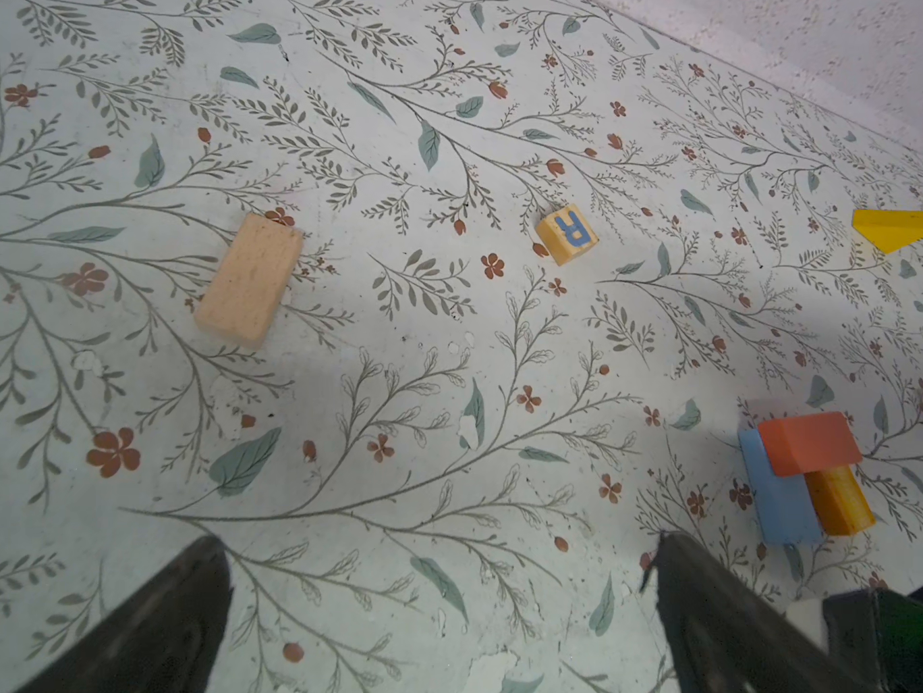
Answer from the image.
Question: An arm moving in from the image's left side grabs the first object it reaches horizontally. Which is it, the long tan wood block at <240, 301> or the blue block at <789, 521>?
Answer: the long tan wood block

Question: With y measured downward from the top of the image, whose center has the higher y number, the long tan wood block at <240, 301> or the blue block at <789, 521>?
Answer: the blue block

